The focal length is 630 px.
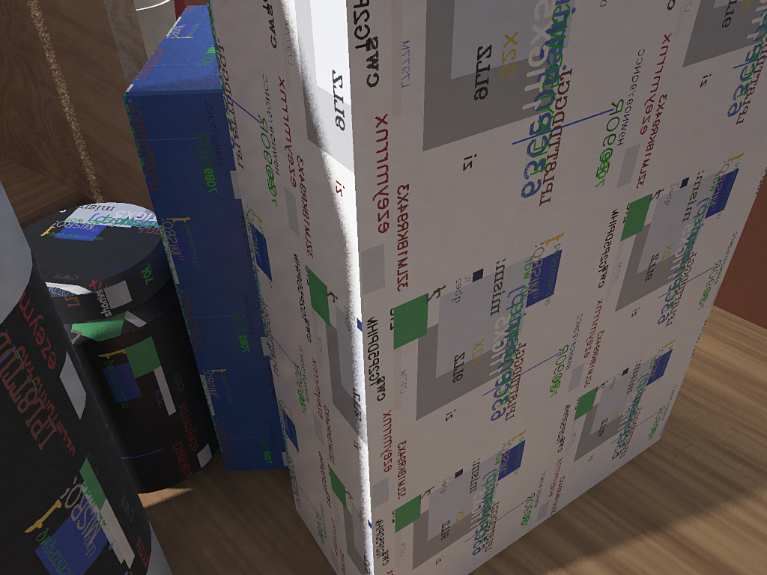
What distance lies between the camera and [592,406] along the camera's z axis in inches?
8.73

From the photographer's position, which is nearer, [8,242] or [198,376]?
[8,242]

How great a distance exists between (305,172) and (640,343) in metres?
0.144

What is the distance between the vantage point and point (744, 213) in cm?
21.0

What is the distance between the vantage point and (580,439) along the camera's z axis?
0.760 feet

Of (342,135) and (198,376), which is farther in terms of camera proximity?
(198,376)

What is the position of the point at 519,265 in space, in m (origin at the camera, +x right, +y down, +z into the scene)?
(0.032, -0.005, 0.152)

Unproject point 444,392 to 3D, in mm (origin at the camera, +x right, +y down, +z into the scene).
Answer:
(16, 27, 162)

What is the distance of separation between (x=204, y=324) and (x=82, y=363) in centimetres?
4.1

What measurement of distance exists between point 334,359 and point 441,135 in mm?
63

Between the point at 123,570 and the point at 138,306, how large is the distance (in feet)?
0.268

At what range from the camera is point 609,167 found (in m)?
0.152

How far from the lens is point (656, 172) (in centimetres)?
16.5

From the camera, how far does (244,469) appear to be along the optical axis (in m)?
0.272

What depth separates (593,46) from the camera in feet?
0.415

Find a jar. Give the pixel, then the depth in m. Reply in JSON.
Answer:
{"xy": [129, 336], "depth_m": 0.212}

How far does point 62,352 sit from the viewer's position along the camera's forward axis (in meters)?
0.152

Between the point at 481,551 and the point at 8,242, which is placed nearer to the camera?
the point at 8,242
